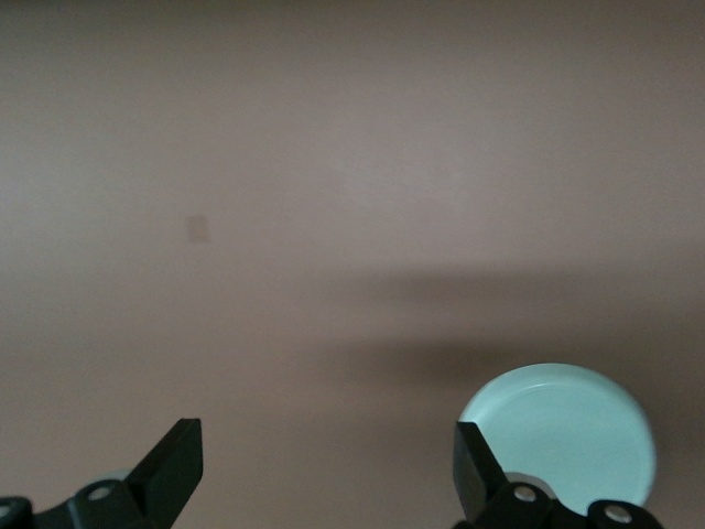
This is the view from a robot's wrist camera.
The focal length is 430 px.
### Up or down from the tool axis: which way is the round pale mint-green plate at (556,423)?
down

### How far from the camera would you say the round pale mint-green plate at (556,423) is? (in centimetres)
38.5 cm

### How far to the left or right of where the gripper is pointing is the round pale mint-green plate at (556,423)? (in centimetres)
19.2 cm to the right

